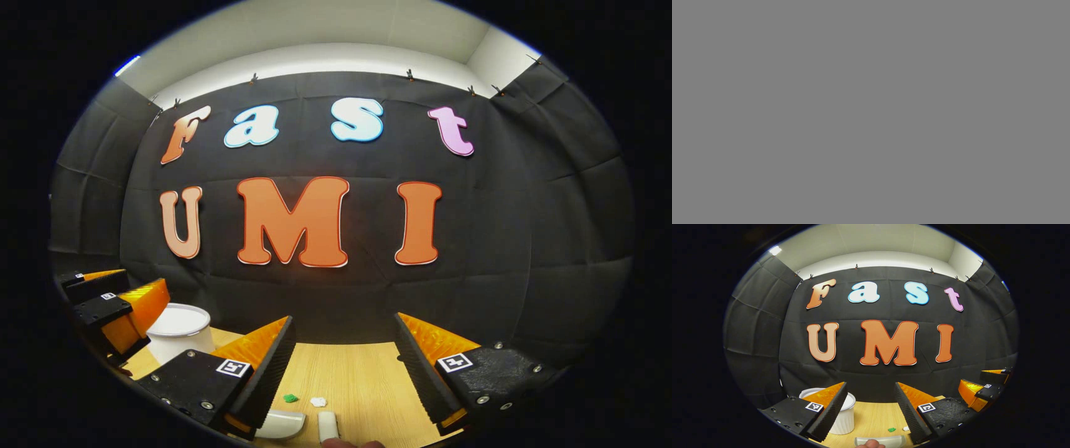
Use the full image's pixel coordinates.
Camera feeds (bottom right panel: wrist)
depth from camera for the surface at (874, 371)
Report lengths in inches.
~18.9 in

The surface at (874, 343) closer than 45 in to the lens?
yes

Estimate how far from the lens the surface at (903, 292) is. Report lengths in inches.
~19.3 in

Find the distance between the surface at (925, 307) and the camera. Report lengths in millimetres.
~462 mm

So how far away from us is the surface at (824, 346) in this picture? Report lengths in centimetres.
~51.8 cm

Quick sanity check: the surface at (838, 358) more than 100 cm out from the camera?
no

